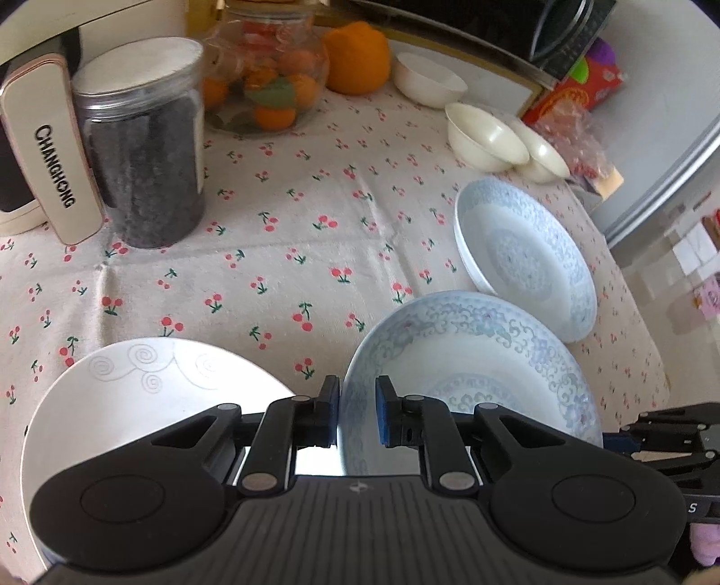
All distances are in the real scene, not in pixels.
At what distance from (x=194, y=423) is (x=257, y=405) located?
0.069 meters

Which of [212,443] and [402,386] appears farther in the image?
[402,386]

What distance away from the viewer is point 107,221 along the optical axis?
0.180 metres

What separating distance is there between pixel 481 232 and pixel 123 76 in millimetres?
286

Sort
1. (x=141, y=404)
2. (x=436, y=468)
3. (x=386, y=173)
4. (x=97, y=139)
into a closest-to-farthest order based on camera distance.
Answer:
(x=436, y=468), (x=97, y=139), (x=141, y=404), (x=386, y=173)

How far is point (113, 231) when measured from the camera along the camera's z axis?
7.09 inches

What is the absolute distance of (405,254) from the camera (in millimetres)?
244

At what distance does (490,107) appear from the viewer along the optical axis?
1.604 ft

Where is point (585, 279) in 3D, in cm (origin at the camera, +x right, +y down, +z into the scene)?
(23.2, -2.7, 28.2)

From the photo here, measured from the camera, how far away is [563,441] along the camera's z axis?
69 millimetres

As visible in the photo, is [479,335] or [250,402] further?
[479,335]

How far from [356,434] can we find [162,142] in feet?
0.547

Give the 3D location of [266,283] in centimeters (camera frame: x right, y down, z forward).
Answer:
(-5.6, -1.4, 20.0)

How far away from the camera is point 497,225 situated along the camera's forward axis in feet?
0.965

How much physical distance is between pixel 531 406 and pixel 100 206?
287mm

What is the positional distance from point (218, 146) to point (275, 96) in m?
0.064

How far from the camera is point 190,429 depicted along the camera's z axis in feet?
0.258

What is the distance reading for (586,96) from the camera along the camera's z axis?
22.61 inches

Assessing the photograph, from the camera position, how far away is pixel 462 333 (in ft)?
0.664

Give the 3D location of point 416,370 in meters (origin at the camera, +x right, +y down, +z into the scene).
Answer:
(0.034, 0.037, 0.188)

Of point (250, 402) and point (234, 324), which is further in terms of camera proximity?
point (234, 324)

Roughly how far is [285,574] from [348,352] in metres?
0.160

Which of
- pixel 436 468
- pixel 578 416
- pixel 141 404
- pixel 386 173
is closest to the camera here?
pixel 436 468
